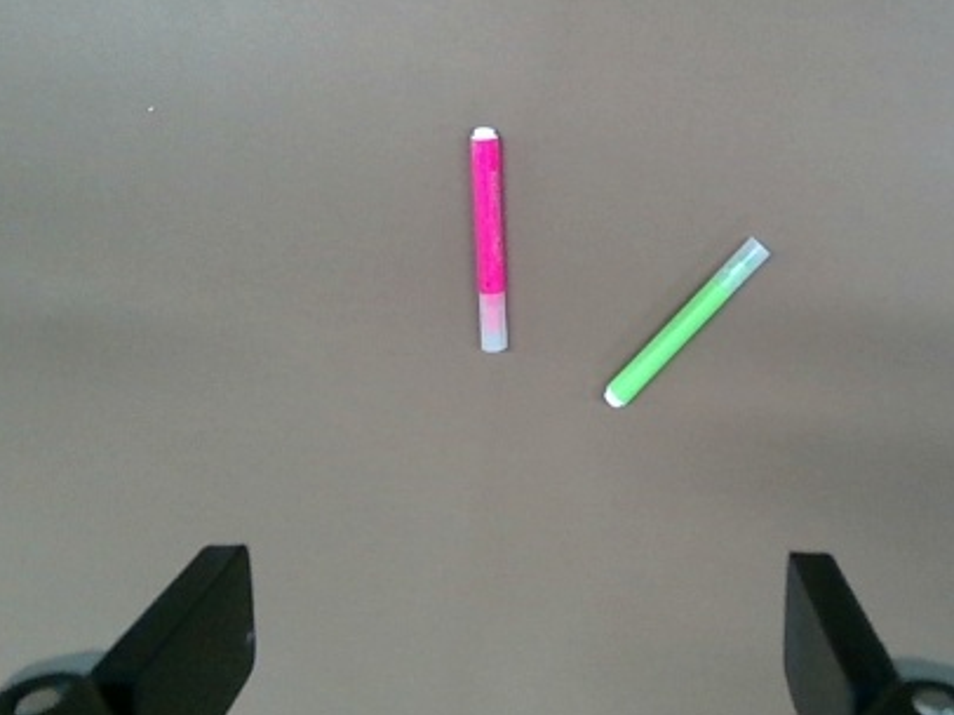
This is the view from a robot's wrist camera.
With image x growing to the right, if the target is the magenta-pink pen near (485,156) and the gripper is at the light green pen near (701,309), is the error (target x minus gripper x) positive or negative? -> negative
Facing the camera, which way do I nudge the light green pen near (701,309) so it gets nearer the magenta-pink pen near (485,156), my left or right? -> right
